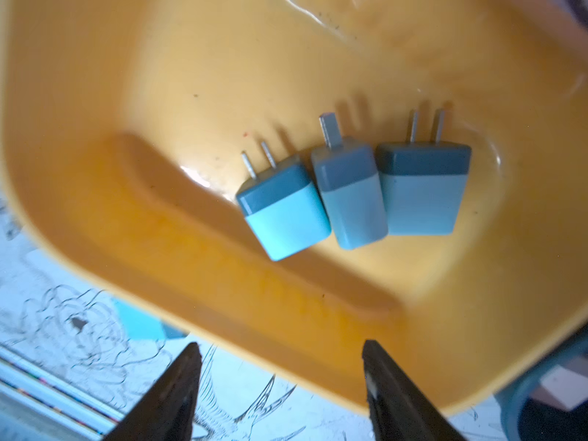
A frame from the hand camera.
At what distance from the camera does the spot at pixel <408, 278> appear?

Roughly 0.179 meters from the viewpoint.

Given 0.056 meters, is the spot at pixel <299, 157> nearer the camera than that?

no

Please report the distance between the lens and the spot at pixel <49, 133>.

0.104 meters from the camera.

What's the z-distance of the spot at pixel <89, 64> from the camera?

Around 0.109 meters.

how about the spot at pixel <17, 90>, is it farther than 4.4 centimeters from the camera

yes

